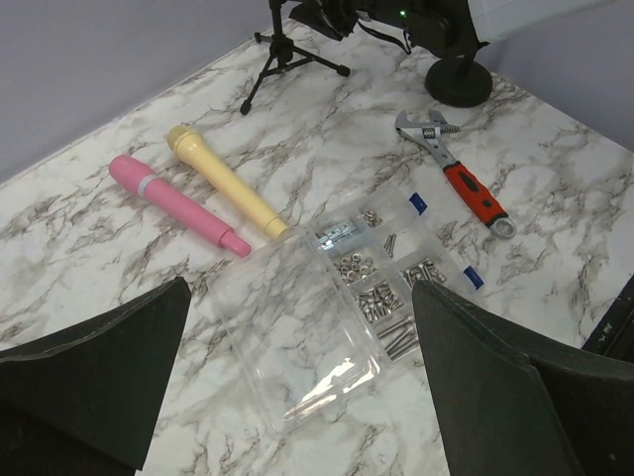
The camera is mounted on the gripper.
> How far back from the lens is the spot at pixel (195, 303)? (Unit: cm)
47.5 cm
> For this image, is the spot at pixel (71, 248) less than 20 cm away from the camera?
nope
> What's the depth of the spot at pixel (139, 135) in this frame? (Unit: cm)
60.6 cm
